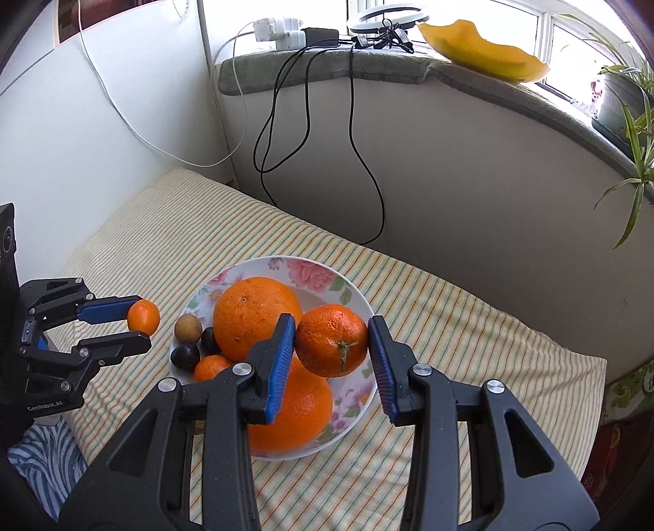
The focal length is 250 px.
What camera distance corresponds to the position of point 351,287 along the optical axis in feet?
0.70

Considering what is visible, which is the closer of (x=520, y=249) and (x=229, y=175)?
(x=520, y=249)

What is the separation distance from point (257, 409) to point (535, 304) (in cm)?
46.2

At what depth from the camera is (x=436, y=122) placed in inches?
10.21

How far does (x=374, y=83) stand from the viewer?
26.7 centimetres

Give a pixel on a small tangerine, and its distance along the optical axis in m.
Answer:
(211, 367), 0.156 m

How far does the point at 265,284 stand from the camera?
18.5 centimetres

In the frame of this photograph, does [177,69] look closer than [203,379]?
No

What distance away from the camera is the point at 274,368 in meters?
0.08

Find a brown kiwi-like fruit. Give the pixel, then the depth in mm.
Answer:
(188,328), 177 mm

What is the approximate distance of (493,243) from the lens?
1.045 ft

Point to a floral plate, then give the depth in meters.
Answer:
[311, 274], 0.228 meters

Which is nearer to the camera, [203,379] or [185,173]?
[203,379]

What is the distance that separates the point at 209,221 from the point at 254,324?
22.2 centimetres

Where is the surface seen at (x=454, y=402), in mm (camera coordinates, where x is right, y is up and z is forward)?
(36, -41, 57)

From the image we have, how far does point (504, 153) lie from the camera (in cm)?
23.0

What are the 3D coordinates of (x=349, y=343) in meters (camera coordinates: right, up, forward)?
(0.009, -0.036, 0.104)

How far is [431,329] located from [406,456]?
0.389 ft

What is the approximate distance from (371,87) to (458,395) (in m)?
0.34

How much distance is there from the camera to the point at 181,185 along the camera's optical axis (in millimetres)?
399

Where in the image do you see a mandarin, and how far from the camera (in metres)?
[332,339], 0.103 metres
